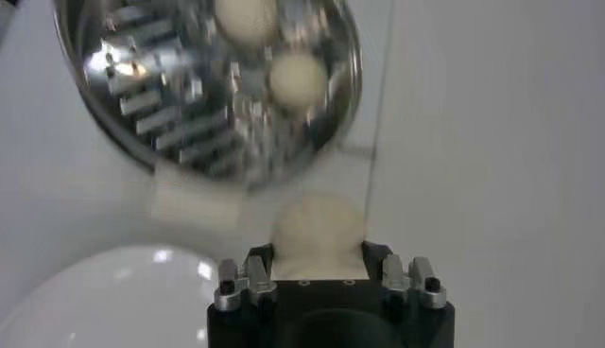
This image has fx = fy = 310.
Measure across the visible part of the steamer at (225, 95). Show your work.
Physical span ≈ 28.7 cm
Endpoints: (81, 95), (361, 95)
Span in the image = 361 - 81 = 280 px
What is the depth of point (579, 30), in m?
1.002
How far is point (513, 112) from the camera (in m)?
0.821
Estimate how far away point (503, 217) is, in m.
0.752
